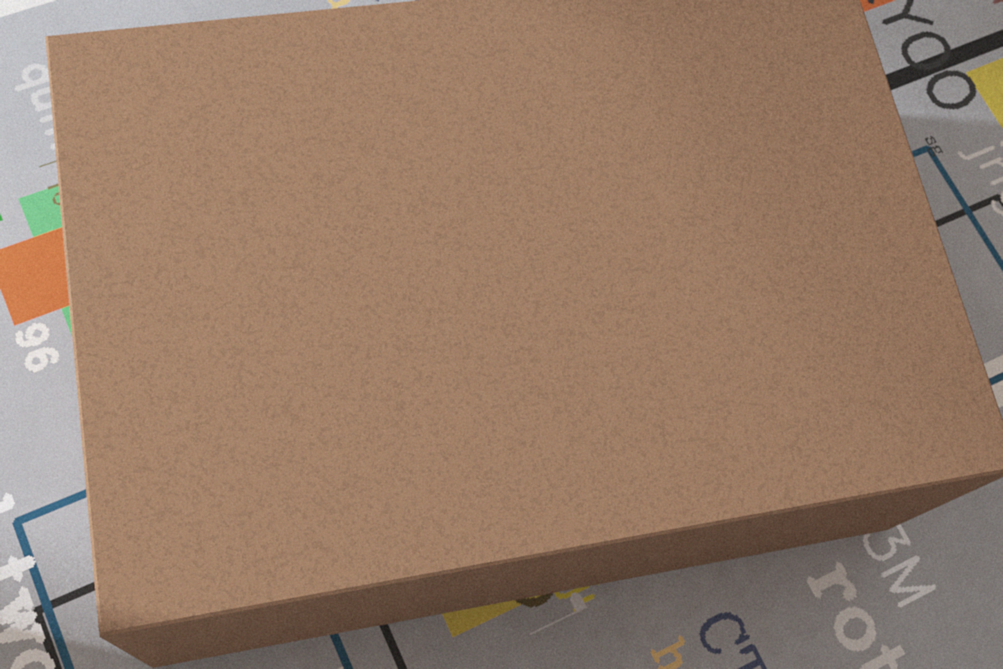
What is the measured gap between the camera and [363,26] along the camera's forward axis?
1.115 ft

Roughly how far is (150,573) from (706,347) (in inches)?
5.87

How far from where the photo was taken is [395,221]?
0.321 metres

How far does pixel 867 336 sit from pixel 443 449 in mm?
118

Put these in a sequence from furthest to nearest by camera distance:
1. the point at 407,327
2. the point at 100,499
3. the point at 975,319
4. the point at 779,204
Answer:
the point at 975,319
the point at 779,204
the point at 407,327
the point at 100,499

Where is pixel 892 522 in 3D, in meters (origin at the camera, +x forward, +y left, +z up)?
(0.378, -0.121, -0.058)

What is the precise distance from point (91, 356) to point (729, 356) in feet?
0.529

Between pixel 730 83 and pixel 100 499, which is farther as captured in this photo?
pixel 730 83

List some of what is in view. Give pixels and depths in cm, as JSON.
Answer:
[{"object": "box", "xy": [493, 307], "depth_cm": 31.6}]

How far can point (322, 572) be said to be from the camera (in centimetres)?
28.8

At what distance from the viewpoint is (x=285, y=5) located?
0.438 meters

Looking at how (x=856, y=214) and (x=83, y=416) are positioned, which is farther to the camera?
(x=856, y=214)

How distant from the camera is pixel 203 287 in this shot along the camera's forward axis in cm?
30.8

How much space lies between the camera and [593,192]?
0.331 m

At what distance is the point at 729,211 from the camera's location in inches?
13.14

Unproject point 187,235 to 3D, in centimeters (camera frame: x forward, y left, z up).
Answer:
(31.2, 8.0, 2.5)

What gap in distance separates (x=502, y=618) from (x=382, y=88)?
0.162m

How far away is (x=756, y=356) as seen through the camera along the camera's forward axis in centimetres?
32.0
